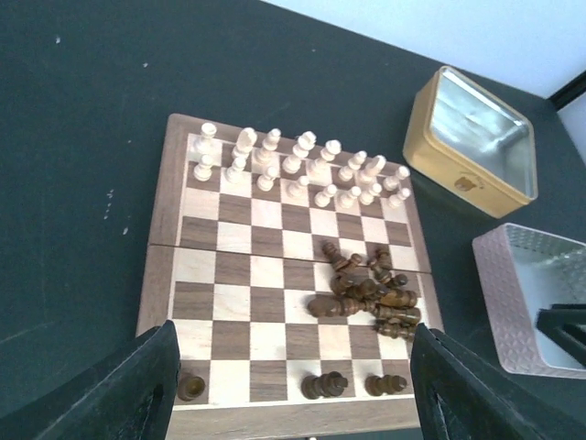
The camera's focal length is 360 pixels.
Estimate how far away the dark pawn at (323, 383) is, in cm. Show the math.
Actual size ≈ 1.6 cm
Edges: (323, 374), (325, 397)
Size in the image = √((325 - 323)² + (397 - 374)²) = 23 px
Depth = focal length × actual size / size in the image = 360 × 1.6 / 23 = 25.0 cm
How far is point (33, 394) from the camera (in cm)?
23.9
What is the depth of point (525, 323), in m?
0.390
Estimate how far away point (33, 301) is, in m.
0.262
